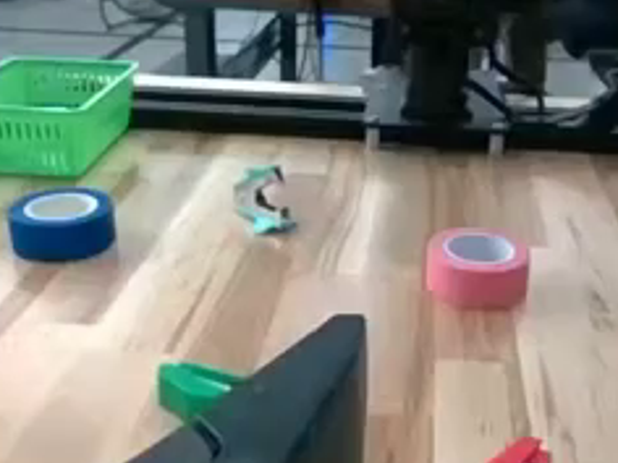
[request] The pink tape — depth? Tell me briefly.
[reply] Approximately 51.0 cm.
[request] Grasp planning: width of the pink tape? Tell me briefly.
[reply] 5.7 cm, roughly.
